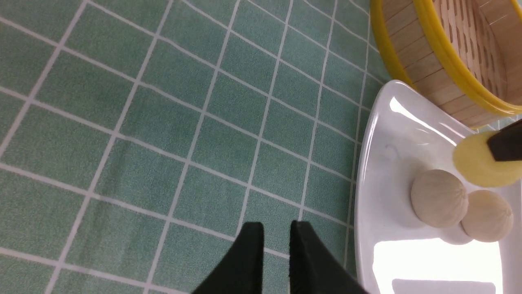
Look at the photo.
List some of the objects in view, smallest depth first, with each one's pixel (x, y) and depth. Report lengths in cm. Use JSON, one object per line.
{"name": "beige round object", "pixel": [439, 199], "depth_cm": 32.4}
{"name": "beige round object", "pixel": [489, 217], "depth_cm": 35.3}
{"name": "white tray", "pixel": [406, 134], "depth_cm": 37.0}
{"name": "wooden basket", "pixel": [464, 56], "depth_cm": 43.4}

